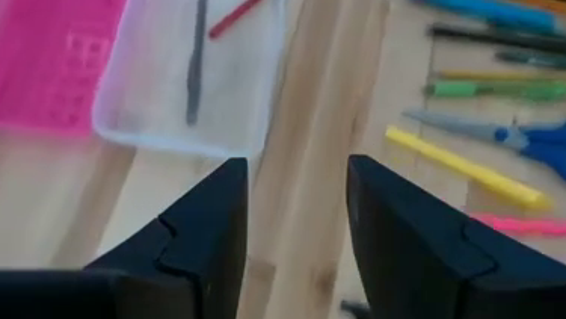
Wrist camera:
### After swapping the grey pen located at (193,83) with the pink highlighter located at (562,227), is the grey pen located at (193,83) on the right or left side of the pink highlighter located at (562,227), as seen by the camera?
Right.

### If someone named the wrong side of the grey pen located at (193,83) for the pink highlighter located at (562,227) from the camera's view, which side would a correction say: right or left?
Right.

